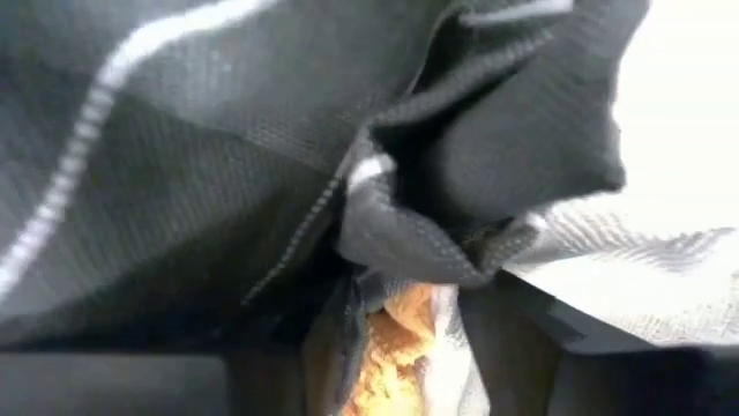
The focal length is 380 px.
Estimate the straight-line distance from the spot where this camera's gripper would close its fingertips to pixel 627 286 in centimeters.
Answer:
7.3

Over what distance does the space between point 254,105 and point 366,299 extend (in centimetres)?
5.7

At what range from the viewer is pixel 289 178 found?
0.075 m

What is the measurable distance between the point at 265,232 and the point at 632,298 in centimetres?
11.7

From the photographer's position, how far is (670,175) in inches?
4.31

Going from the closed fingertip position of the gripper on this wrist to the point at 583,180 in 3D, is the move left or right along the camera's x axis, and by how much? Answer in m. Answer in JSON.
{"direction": "right", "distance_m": 0.028}

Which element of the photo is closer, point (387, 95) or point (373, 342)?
point (387, 95)

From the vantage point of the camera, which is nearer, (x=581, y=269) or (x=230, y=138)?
(x=230, y=138)

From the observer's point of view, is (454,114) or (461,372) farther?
(461,372)

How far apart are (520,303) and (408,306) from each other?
0.121 ft

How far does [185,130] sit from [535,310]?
0.073 m

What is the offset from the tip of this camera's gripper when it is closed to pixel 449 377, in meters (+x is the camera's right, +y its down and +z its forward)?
(0.014, 0.033, 0.003)

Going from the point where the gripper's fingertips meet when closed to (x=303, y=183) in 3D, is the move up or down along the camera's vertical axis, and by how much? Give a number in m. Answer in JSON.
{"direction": "up", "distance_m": 0.024}

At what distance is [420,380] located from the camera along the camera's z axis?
0.363 ft

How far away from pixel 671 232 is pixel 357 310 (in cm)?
9.6

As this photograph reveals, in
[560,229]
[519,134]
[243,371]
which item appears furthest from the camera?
[560,229]

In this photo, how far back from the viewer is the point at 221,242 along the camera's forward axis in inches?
2.81

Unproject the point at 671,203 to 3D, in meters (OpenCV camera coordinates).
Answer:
(0.091, -0.001, 0.110)

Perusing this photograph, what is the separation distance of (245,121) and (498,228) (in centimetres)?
5.8

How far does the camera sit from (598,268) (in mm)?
112

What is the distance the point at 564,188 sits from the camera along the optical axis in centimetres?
6.8

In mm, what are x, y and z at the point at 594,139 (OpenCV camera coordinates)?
(38, -11, 62)

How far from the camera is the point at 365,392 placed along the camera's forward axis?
10.6 cm

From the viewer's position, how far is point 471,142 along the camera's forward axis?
7.4 cm

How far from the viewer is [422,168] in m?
0.084

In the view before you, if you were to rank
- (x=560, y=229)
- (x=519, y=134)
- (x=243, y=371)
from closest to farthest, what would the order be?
(x=243, y=371)
(x=519, y=134)
(x=560, y=229)

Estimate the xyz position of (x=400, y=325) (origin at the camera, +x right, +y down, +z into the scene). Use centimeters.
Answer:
(0.9, 3.3, 10.5)
